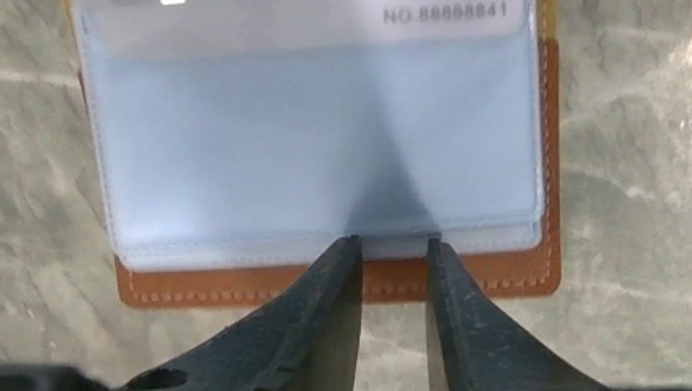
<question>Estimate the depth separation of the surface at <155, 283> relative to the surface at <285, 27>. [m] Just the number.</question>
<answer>0.029</answer>
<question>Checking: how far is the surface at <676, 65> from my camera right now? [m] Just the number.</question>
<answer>0.140</answer>
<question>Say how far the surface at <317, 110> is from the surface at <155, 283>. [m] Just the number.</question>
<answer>0.059</answer>
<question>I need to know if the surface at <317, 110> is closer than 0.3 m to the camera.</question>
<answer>Yes</answer>
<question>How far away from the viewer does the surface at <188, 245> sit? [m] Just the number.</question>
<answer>0.157</answer>
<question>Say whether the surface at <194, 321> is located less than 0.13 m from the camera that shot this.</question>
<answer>No</answer>
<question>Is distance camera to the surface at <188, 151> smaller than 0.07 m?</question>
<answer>No</answer>
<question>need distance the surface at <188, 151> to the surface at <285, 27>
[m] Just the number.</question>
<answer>0.034</answer>
